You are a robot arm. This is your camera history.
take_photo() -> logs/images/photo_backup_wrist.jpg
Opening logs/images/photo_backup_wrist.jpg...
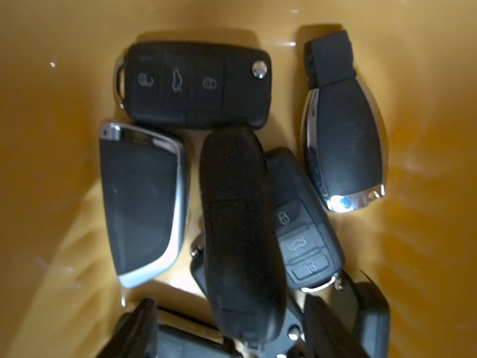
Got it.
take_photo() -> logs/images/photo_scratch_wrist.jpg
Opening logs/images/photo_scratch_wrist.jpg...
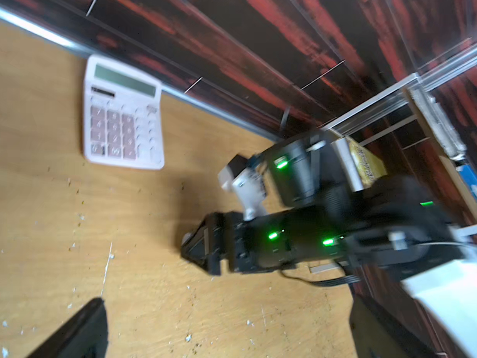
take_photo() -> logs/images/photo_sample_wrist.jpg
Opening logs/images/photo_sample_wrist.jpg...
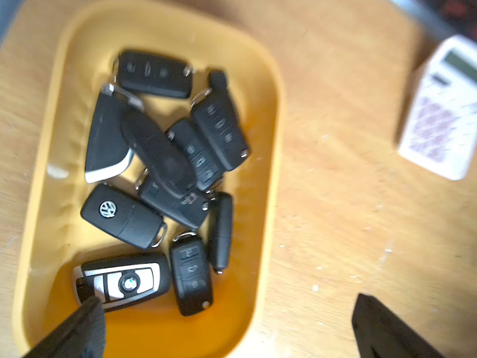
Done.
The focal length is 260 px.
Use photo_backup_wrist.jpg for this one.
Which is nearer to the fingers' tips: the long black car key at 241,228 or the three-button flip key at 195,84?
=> the long black car key
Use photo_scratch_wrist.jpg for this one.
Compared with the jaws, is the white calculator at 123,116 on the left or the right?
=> left
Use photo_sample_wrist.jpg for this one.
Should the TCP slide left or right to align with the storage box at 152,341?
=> left
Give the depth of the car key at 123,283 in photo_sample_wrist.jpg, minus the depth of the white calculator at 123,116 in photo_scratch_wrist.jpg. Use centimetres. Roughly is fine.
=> -16 centimetres
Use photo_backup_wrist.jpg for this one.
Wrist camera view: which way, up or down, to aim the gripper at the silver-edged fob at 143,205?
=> up
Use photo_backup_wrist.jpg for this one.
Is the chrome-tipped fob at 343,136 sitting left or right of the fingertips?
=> right
